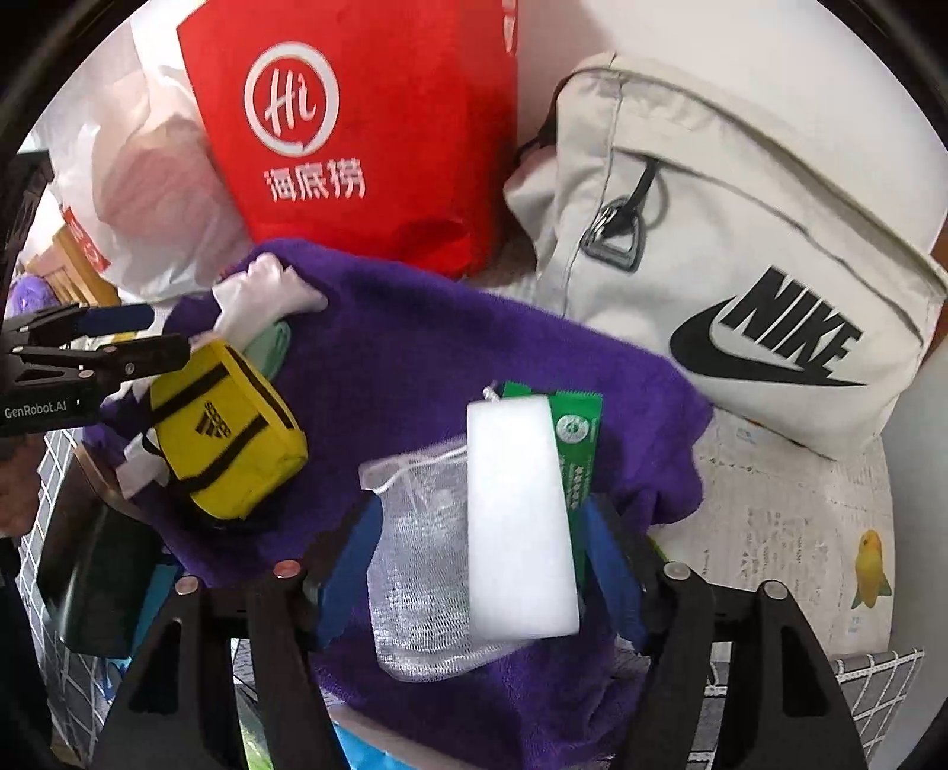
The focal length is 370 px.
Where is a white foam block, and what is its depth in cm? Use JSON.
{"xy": [521, 576], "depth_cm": 10.7}
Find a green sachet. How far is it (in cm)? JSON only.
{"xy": [577, 413], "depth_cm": 19.3}
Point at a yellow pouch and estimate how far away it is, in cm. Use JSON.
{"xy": [231, 442], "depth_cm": 15.5}
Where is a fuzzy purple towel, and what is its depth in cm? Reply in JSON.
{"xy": [383, 372], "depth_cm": 21.4}
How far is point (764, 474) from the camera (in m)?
0.177
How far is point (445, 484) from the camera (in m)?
0.164
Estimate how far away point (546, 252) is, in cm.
21.9
